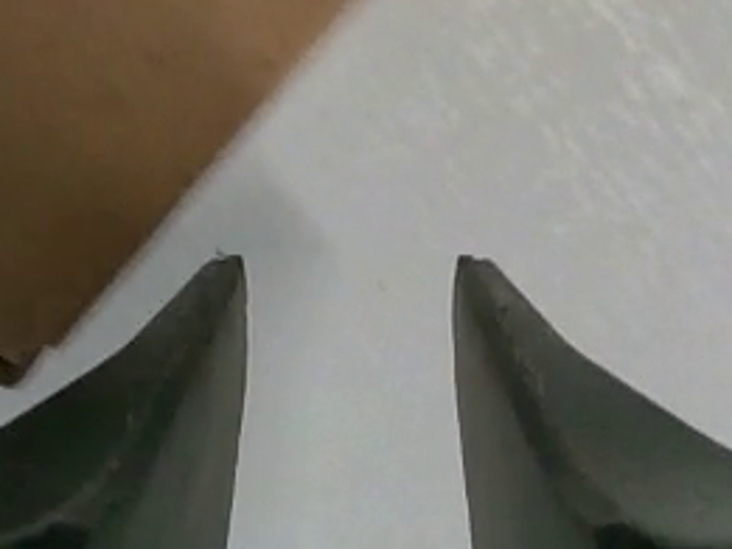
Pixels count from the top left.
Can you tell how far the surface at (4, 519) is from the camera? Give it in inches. 3 inches
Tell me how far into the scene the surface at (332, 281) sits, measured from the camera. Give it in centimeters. 19 centimeters
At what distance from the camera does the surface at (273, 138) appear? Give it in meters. 0.18 meters
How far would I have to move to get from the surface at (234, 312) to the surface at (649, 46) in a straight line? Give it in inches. 4 inches
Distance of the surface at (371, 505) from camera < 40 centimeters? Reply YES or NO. YES
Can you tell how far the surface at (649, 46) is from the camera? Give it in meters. 0.19 meters
